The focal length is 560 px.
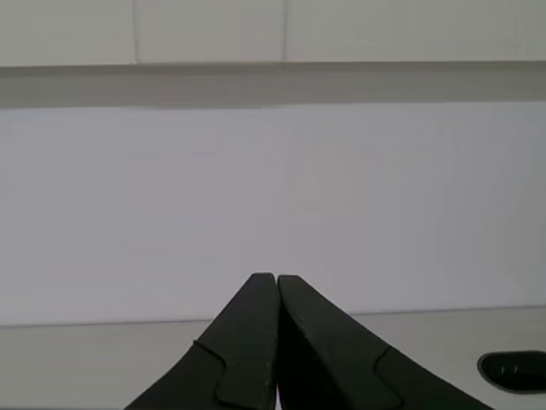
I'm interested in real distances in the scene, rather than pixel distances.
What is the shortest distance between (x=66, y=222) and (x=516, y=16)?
467mm

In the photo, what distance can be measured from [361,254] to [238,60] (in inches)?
10.76

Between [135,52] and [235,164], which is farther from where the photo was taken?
[235,164]

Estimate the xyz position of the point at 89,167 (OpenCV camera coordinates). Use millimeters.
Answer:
(-183, -38, 546)

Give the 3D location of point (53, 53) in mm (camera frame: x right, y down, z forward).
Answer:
(-183, -127, 451)

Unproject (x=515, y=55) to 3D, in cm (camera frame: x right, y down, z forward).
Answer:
(21.5, -13.3, 51.0)

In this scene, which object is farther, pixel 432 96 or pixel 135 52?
pixel 432 96

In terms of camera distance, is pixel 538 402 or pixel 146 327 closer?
pixel 538 402

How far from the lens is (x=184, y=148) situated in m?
0.552

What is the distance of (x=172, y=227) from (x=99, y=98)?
0.155 metres

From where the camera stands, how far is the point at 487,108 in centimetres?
58.0

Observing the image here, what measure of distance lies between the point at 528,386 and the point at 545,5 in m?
0.362

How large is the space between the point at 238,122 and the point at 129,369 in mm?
275

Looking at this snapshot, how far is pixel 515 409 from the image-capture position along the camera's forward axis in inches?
21.59

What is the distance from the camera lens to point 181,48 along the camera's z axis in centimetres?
46.4

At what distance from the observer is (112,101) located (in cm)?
52.0

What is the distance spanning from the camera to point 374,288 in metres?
0.661

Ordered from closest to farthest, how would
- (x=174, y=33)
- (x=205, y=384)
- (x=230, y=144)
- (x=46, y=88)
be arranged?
1. (x=205, y=384)
2. (x=174, y=33)
3. (x=46, y=88)
4. (x=230, y=144)

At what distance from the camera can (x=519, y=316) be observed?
687 mm

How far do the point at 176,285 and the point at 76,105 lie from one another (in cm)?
22.7

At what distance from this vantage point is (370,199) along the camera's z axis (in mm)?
609

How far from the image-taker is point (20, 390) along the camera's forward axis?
1.740 ft

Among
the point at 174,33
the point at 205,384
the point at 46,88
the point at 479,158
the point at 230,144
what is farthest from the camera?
the point at 479,158
